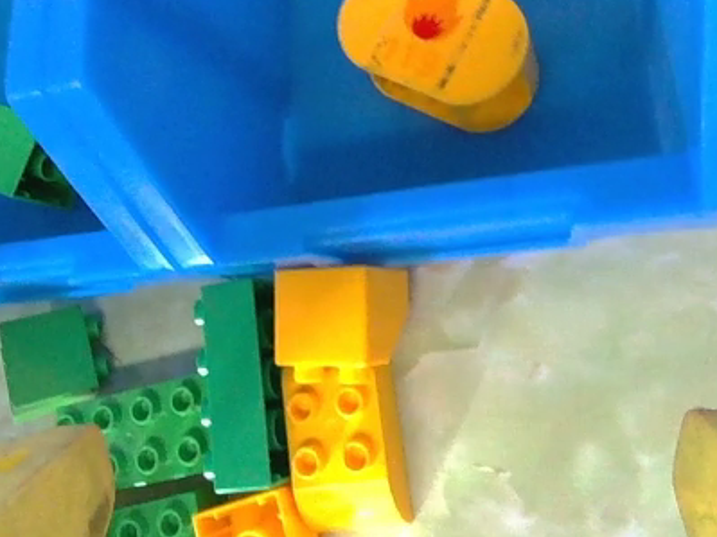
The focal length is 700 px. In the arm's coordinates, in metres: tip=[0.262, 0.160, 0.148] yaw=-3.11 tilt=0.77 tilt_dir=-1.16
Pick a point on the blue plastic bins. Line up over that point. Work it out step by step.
Blue plastic bins: pixel (428, 223)
Where the gripper would land: (539, 403)
Gap right in the picture ≈ -0.018 m
Gap up in the picture ≈ 0.048 m
Picture right, in the arm's axes = (cos(yaw), sin(yaw)) = (cos(-3.11), sin(-3.11)) = (-1.000, -0.032)
Picture up, in the arm's axes = (-sin(yaw), cos(yaw)) = (0.032, -1.000)
Move = gap right * picture right + gap up * picture up = -0.018 * (-1.000, -0.032) + 0.048 * (0.032, -1.000) = (0.020, -0.047) m
Target = tip + move = (0.262, 0.160) + (0.020, -0.047) = (0.282, 0.113) m
Distance to move = sqrt(0.020^2 + (-0.047)^2) = 0.051 m
Lined up to begin with (within 0.02 m)? 0.051 >= 0.02, so no
